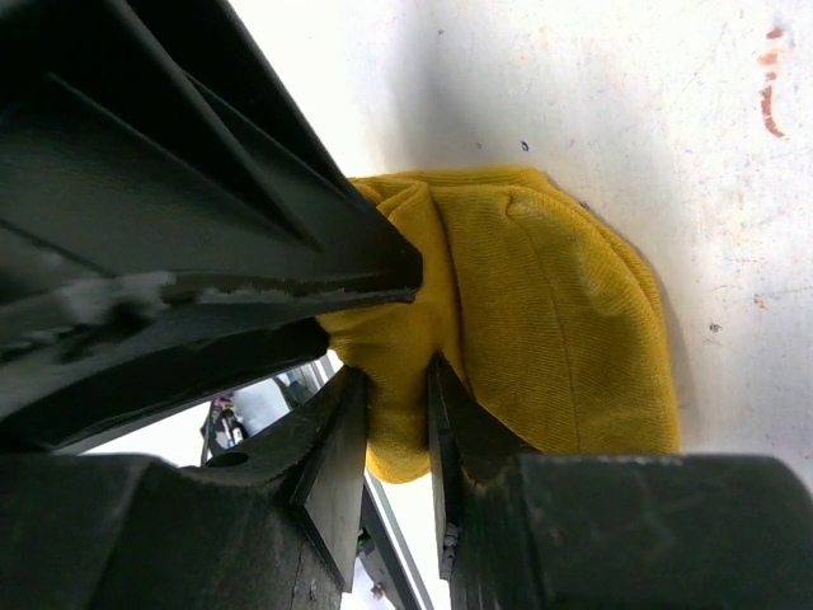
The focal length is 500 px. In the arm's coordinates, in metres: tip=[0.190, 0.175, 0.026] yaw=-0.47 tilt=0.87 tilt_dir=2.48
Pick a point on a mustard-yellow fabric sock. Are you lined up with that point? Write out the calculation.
Mustard-yellow fabric sock: at (537, 301)
Going straight down, the gripper lands at: (448, 333)
Error right in the picture ≈ 0.033 m
Error up in the picture ≈ 0.039 m
Picture right, in the arm's axes = (cos(yaw), sin(yaw)) = (cos(-0.47), sin(-0.47)) = (0.892, -0.453)
Picture up, in the arm's axes = (-sin(yaw), cos(yaw)) = (0.453, 0.892)
Move = error right * picture right + error up * picture up = 0.033 * (0.892, -0.453) + 0.039 * (0.453, 0.892) = (0.047, 0.020) m
Goal = tip + move = (0.190, 0.175) + (0.047, 0.020) = (0.237, 0.195) m
Distance to move = sqrt(0.047^2 + 0.020^2) = 0.051 m
Lined up (within 0.02 m)? 0.051 >= 0.02, so no
